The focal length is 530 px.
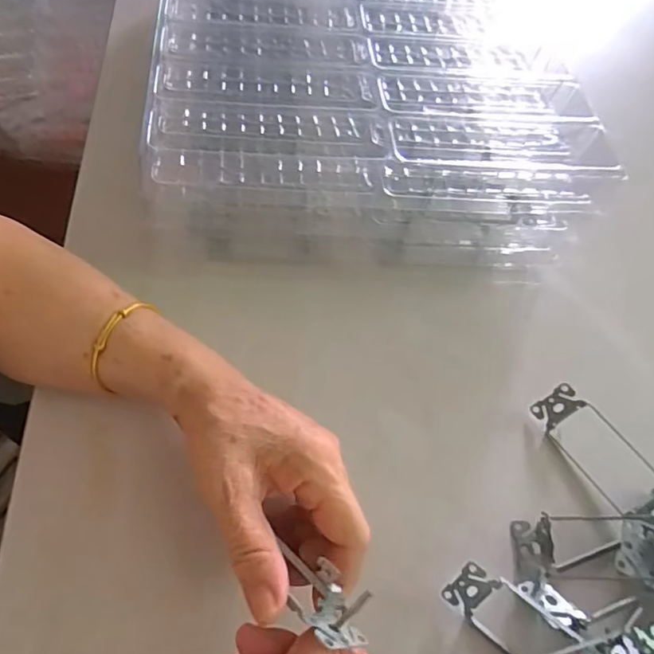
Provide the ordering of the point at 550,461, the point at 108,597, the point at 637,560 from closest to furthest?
the point at 108,597 → the point at 637,560 → the point at 550,461

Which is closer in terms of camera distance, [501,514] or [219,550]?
[219,550]

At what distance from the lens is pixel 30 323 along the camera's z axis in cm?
32.9

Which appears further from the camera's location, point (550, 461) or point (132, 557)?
point (550, 461)

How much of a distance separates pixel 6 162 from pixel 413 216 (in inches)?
27.61

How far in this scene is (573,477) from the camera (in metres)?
0.398

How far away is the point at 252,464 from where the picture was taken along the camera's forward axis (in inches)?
11.15

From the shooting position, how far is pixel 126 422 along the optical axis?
35.5 cm

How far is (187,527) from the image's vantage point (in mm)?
346

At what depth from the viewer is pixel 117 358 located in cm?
32.5

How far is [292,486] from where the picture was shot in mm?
288

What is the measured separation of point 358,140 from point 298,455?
0.807ft

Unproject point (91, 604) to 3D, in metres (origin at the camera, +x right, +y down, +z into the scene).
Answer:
(-0.142, 0.165, 0.318)

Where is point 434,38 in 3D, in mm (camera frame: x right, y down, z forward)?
(97, -264, 482)

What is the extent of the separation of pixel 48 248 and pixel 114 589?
22.8cm

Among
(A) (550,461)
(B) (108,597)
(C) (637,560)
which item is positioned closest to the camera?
(B) (108,597)

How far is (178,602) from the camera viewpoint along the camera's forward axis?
1.082 feet

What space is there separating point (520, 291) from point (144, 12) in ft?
1.744

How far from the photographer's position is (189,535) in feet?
1.131

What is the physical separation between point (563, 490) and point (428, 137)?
0.271 m

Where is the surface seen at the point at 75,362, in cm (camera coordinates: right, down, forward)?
(-16.3, 2.3, 33.1)

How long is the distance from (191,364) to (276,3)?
38.0 centimetres

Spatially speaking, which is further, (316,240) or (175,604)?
(316,240)
